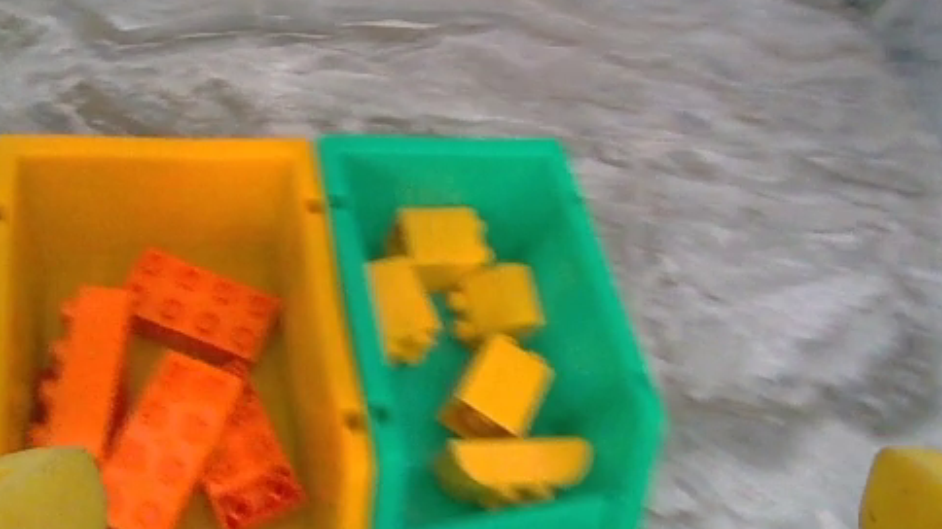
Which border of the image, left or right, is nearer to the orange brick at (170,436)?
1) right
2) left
2

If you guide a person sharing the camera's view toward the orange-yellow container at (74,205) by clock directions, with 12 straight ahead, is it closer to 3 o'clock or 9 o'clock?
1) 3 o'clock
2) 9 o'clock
2

